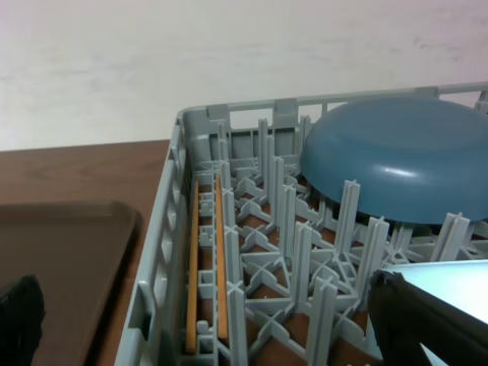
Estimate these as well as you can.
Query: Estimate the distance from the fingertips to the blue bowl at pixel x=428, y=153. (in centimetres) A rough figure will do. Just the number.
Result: 28
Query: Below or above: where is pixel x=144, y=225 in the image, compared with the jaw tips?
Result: above
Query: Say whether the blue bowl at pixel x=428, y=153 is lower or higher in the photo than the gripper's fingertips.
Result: higher
